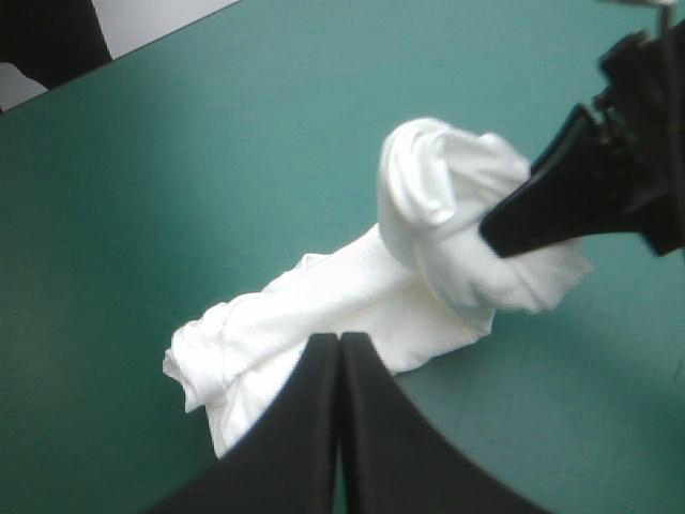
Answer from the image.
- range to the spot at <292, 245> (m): 0.459
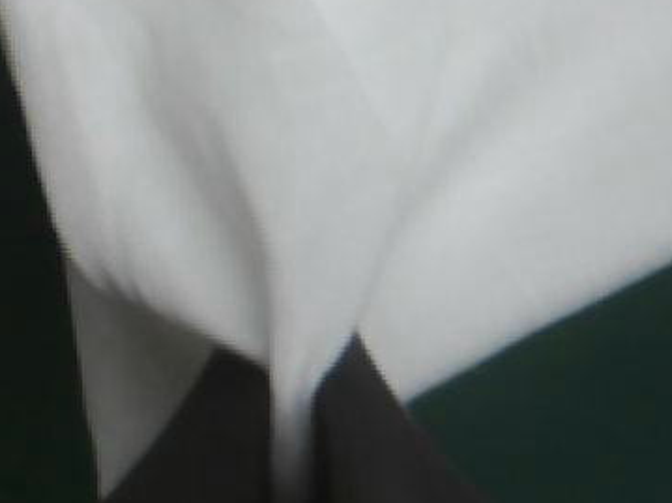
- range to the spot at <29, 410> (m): 0.194
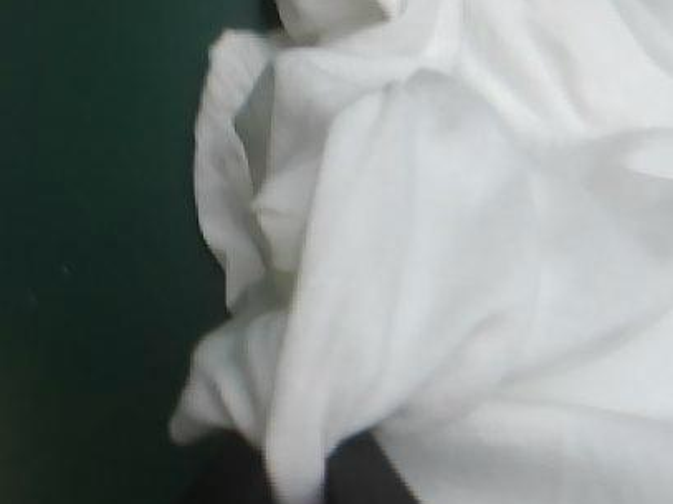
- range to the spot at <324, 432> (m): 0.103
